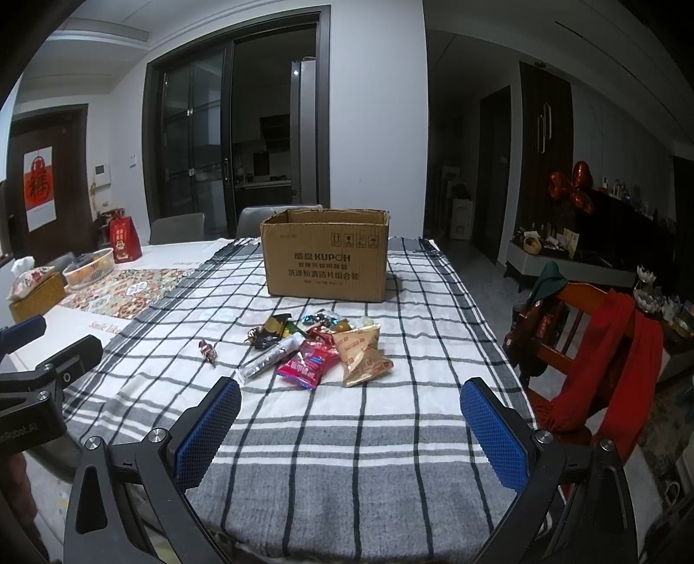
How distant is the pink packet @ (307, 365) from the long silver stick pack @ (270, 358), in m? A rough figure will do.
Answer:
roughly 0.06 m
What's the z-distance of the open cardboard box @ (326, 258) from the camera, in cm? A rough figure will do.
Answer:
roughly 47 cm
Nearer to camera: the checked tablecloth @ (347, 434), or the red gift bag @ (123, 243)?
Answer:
the checked tablecloth
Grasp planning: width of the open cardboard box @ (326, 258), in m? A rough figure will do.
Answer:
roughly 0.23 m
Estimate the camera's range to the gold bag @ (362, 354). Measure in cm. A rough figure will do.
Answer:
roughly 32 cm
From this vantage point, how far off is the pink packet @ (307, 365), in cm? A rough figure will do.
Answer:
roughly 32 cm
